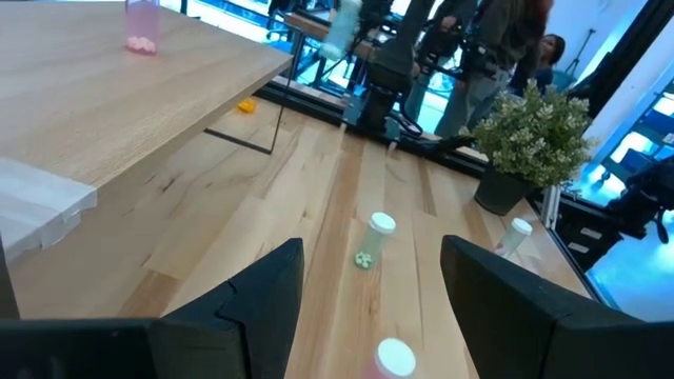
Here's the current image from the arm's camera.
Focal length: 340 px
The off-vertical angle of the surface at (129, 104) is 89 deg.
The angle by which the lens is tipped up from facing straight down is 60 deg.
